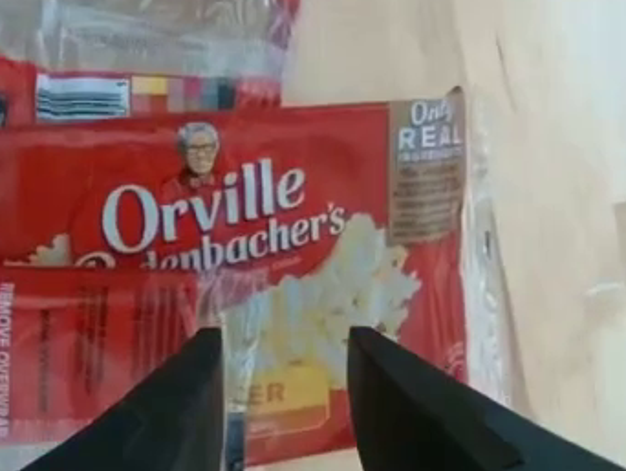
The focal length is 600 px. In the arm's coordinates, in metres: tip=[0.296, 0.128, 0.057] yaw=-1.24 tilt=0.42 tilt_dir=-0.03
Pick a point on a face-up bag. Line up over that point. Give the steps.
Face-up bag: pixel (187, 262)
Where the gripper would land: (253, 322)
Offset right in the image ≈ -0.017 m
Offset up in the image ≈ 0.015 m
Image right, in the arm's axes = (cos(yaw), sin(yaw)) = (cos(-1.24), sin(-1.24)) = (0.325, -0.946)
Image up, in the arm's axes = (-sin(yaw), cos(yaw)) = (0.946, 0.325)
Move = offset right × image right + offset up × image up = -0.017 × (0.325, -0.946) + 0.015 × (0.946, 0.325) = (0.009, 0.021) m
Target = tip + move = (0.296, 0.128) + (0.009, 0.021) = (0.305, 0.149) m
Distance to move = √(0.009² + 0.021²) = 0.023 m
Lined up already (within 0.02 m)? 0.023 ≥ 0.02, so no
